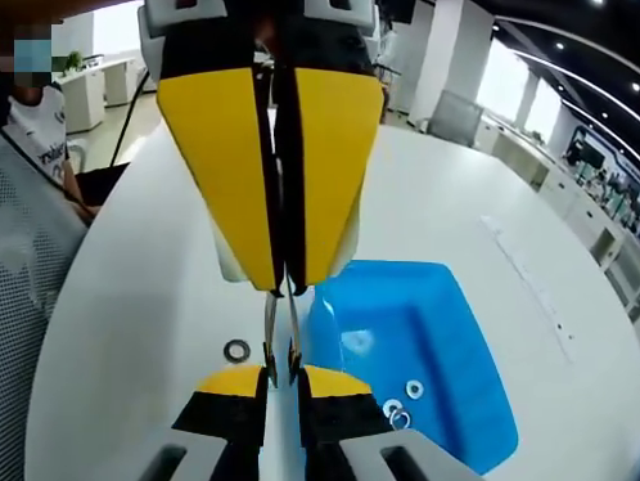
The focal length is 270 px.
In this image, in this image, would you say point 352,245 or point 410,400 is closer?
point 352,245

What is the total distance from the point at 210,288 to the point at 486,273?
1.090 feet

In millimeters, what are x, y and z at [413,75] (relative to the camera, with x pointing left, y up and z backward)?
(-1614, 2694, -3707)

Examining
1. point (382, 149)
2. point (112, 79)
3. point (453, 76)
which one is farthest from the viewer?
point (453, 76)

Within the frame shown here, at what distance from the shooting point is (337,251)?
0.202 feet

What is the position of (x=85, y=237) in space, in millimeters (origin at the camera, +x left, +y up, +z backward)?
(252, 5, -214)

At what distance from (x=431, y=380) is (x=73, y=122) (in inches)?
143.16

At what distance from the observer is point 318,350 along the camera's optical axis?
175 mm

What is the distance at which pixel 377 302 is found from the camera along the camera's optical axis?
225 millimetres

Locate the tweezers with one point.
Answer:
(269,332)

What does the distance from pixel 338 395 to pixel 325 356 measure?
0.088 meters

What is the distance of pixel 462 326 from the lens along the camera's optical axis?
0.184 meters

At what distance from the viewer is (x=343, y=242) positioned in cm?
6.2

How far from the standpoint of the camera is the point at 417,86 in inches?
146.07

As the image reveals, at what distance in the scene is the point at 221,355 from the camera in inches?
6.69

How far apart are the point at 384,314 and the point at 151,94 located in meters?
4.725

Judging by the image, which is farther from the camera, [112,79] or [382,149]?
[112,79]

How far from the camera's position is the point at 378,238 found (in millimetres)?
314
